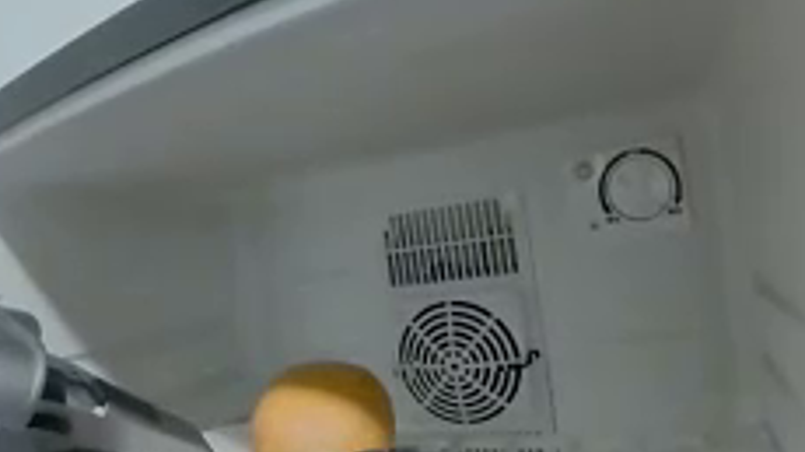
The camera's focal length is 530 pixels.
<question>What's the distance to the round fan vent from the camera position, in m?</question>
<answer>0.312 m</answer>
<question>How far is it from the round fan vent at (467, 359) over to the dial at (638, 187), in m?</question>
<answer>0.143 m</answer>
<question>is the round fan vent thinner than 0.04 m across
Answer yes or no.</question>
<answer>No</answer>
